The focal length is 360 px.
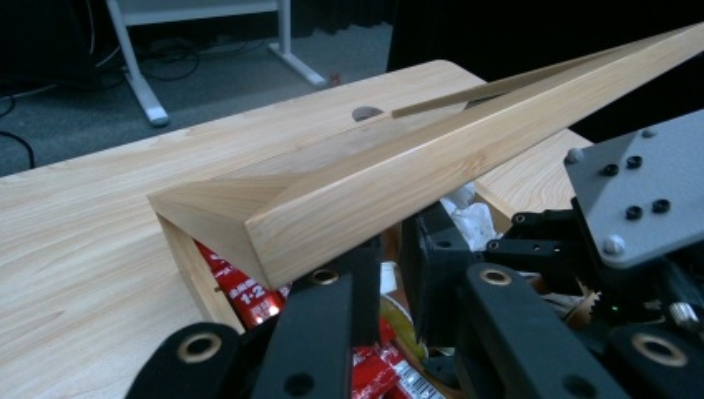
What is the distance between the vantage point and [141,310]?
269mm

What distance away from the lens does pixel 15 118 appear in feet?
4.454

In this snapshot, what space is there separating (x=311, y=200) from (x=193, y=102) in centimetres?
170.6

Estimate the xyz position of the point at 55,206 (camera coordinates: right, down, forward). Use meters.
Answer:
(-0.268, 0.006, 0.323)

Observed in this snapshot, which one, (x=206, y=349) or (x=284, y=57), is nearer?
(x=206, y=349)

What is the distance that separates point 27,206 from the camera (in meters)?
0.319

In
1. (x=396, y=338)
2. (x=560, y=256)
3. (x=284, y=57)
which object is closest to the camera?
(x=560, y=256)

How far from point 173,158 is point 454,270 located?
379 millimetres

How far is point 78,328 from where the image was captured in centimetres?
25.4

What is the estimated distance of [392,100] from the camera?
52.4 centimetres

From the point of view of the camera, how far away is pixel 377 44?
2301 millimetres

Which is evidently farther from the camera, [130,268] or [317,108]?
[317,108]

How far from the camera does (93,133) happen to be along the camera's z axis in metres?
1.354

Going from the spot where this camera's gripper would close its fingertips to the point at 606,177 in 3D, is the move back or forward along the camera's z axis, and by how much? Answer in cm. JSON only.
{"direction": "forward", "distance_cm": 2.7}

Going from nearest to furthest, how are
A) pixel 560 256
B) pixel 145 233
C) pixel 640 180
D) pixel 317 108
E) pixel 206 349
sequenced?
pixel 206 349
pixel 640 180
pixel 560 256
pixel 145 233
pixel 317 108

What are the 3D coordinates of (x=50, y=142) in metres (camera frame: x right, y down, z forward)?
(-1.096, -0.210, 1.299)

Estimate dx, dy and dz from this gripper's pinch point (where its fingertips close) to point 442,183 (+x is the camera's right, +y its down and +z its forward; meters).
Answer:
(0.011, -0.011, -0.030)

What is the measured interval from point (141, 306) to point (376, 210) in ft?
0.875

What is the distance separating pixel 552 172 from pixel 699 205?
36.6cm

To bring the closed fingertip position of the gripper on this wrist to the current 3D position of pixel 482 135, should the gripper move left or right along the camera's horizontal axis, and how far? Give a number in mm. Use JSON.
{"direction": "right", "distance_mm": 23}

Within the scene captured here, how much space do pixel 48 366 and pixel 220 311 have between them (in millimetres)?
140

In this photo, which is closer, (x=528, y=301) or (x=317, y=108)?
(x=528, y=301)

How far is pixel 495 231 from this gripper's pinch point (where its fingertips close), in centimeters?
20.3

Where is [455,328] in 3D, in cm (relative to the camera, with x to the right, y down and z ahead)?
(2.2, 2.8, 7.8)

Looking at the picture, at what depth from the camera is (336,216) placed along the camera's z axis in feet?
0.229

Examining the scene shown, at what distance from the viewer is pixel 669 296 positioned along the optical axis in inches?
4.80
